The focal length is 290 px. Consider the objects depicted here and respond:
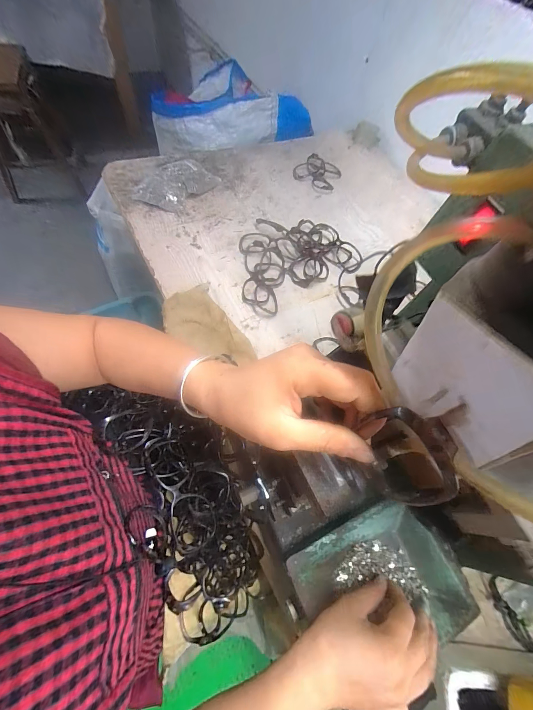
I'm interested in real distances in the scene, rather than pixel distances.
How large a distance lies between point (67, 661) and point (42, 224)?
81.01 inches

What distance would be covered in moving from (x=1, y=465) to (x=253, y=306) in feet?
1.37

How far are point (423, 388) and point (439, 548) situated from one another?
327 mm

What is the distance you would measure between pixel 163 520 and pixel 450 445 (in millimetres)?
304

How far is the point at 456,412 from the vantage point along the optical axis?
13.7 cm

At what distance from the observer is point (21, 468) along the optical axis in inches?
8.37

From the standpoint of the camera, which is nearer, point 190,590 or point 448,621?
point 448,621

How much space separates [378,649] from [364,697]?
37mm

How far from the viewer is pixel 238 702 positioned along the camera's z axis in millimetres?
253

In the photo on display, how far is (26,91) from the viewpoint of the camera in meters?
1.35

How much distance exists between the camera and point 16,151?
1.42 meters

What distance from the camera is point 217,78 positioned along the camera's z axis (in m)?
0.99

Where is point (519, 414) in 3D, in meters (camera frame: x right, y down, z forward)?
(0.096, 0.023, 0.109)

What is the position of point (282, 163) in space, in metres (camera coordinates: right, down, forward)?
(0.042, -0.499, 0.750)

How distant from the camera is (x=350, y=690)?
247 mm

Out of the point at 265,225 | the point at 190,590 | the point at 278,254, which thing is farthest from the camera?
the point at 265,225

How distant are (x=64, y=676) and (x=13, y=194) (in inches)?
83.09

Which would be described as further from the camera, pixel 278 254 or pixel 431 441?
pixel 278 254

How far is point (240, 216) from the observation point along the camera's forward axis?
2.132 feet

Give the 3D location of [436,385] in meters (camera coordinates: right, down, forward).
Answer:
(0.085, 0.015, 0.144)

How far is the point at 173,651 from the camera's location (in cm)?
43.0

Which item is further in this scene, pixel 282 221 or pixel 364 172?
pixel 364 172

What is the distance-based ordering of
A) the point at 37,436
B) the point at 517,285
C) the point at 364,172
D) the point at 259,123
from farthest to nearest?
the point at 364,172 → the point at 259,123 → the point at 37,436 → the point at 517,285
